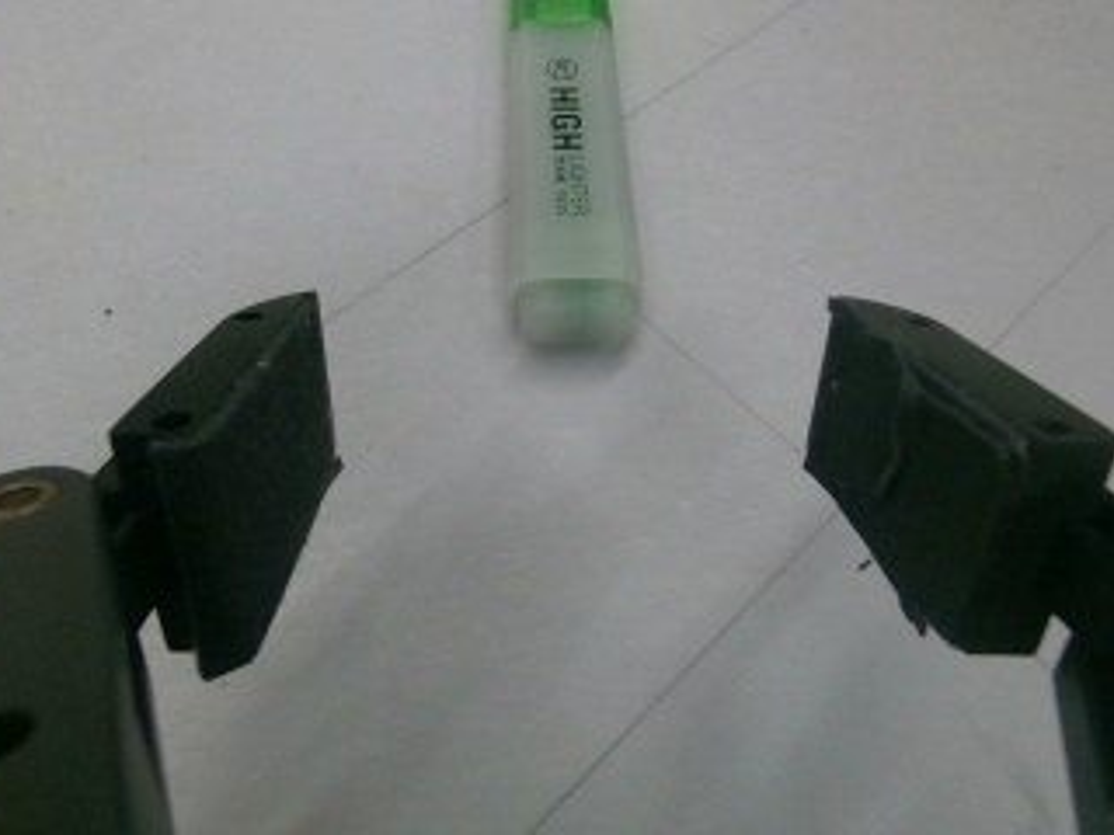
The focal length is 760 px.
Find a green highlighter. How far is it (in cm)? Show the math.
Pixel: (576, 179)
Opposite edges: (506, 175), (628, 175)
Size in the image = 628 - 506 = 122 px
Actual size ≈ 2.5 cm
Distance from the camera = focal length * actual size / size in the image = 760 * 2.5 / 122 = 15.6 cm
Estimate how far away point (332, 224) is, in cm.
16.2
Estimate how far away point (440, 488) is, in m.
0.135
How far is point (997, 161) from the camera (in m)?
0.173
